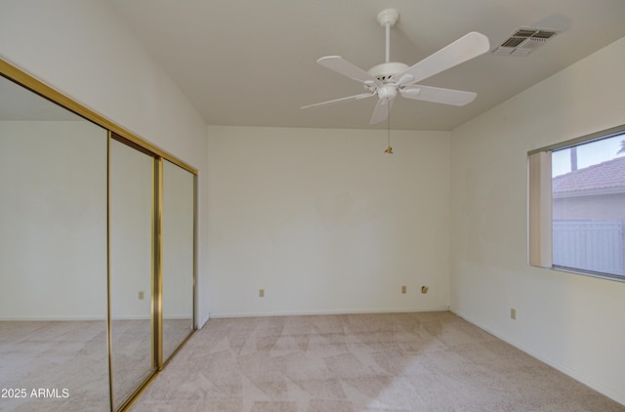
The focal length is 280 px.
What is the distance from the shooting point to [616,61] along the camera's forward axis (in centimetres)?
211

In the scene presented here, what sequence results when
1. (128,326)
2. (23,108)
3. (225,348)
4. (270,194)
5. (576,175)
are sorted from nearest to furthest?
(23,108) → (128,326) → (576,175) → (225,348) → (270,194)

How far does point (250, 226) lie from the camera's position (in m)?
3.98

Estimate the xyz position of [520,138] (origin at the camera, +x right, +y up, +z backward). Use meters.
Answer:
(2.21, 0.72, -2.98)

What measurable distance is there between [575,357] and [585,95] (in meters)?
2.23

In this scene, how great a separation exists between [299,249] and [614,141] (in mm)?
3341

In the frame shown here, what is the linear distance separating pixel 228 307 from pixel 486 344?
320 centimetres

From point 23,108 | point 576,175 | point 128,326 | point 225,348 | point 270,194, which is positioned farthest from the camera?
point 270,194

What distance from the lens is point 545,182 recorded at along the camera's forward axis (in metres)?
2.71

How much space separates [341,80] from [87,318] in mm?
2611

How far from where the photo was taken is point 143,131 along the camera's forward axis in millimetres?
2105

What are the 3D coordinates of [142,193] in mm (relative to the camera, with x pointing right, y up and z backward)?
(-1363, 98, -2240)

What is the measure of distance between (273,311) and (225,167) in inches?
84.9

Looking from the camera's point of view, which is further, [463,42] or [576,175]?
[576,175]

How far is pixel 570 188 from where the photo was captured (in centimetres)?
250

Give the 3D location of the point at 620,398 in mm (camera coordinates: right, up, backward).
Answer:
(2288, -1432, -2080)

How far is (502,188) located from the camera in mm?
3219

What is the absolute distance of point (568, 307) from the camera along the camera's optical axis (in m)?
2.46

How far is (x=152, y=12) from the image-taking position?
177 centimetres

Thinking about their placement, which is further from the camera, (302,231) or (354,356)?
(302,231)

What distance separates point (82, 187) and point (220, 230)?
240cm

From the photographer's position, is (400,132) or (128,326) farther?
(400,132)

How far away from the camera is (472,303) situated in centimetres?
371
